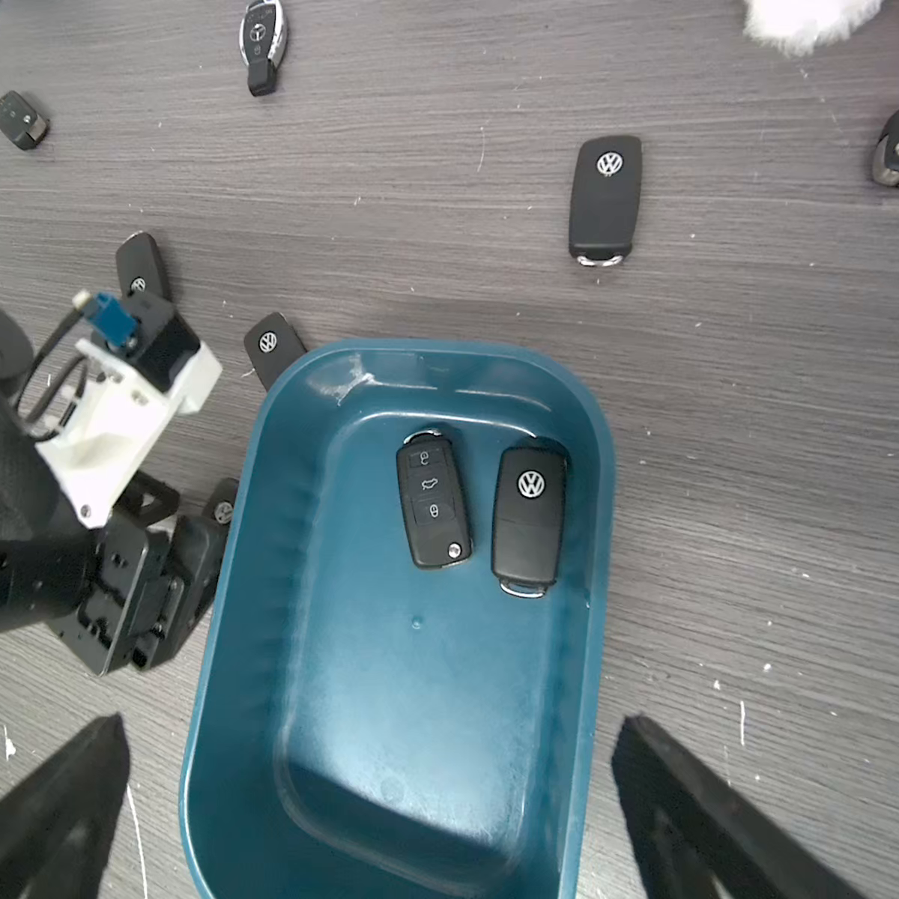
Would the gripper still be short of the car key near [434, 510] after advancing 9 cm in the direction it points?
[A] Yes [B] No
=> [A] Yes
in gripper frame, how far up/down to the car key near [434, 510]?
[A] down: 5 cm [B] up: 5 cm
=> [A] down: 5 cm
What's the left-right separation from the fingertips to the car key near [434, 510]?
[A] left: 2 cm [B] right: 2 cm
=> [B] right: 2 cm
